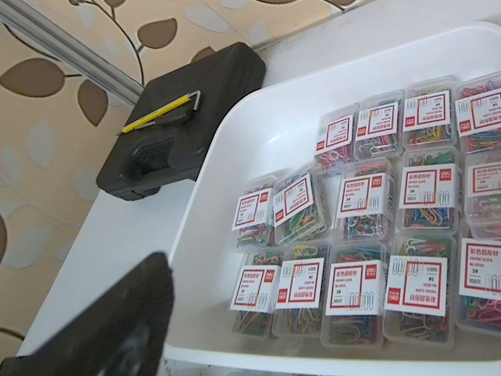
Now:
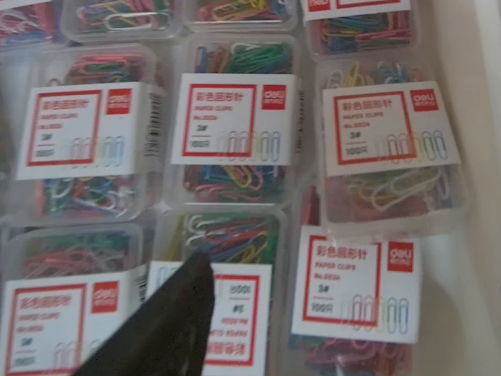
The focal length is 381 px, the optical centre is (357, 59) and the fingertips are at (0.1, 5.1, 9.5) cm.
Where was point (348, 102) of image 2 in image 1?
[480, 170]
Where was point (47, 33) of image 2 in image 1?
[347, 158]
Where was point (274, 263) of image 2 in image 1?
[449, 258]
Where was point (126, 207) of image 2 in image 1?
[379, 233]
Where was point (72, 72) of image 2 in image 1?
[356, 174]
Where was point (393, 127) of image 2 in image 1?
out of view
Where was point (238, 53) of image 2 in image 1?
[428, 159]
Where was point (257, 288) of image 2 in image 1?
[440, 269]
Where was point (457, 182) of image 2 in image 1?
out of view
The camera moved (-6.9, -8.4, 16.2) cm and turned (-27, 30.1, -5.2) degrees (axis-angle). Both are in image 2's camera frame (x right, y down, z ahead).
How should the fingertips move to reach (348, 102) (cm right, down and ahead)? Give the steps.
Same point in image 1: (480, 170)
Lens distortion: small, but non-square pixels can throw off triangulation
Depth by eye ≈ 16.2 cm
Right of the camera = (x − centre x) × depth / focal length = (348 − 357) × 16.2 / 381 = -0.4 cm
Down from the camera = (y − centre y) × depth / focal length = (102 − 59) × 16.2 / 381 = 1.8 cm
From the fingertips = (right, down, depth) − fingertips = (-0.4, 1.8, 16.2) − (0.1, 5.1, 9.5) = (-0.5, -3.3, 6.7) cm
If I closed now, would that point be between the fingertips? no
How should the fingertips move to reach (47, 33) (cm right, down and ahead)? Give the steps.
Same point in image 1: (347, 158)
Lens distortion: small, but non-square pixels can throw off triangulation
Depth by eye ≈ 17.9 cm
Right of the camera = (x − centre x) × depth / focal length = (47 − 357) × 17.9 / 381 = -14.6 cm
Down from the camera = (y − centre y) × depth / focal length = (33 − 59) × 17.9 / 381 = -1.2 cm
From the fingertips = (right, down, depth) − fingertips = (-14.6, -1.2, 17.9) − (0.1, 5.1, 9.5) = (-14.7, -6.3, 8.4) cm
If I closed now, would that point be between the fingertips? no
